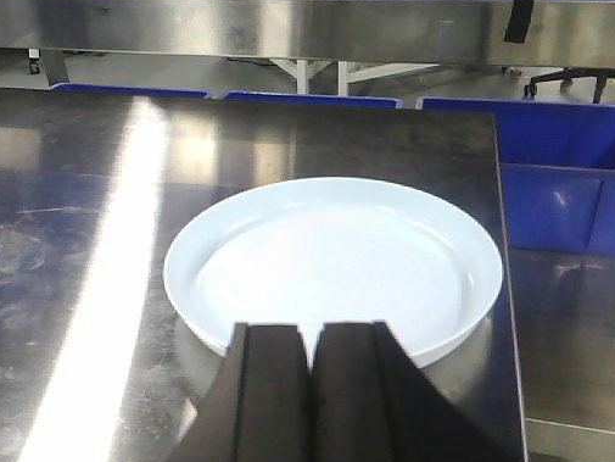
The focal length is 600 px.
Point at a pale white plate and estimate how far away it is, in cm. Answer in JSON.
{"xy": [308, 252], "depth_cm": 37.1}
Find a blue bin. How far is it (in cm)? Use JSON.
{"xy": [597, 178], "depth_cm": 95.6}
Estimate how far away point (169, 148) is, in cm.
53.4
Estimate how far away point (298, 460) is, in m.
0.078
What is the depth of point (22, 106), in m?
0.638
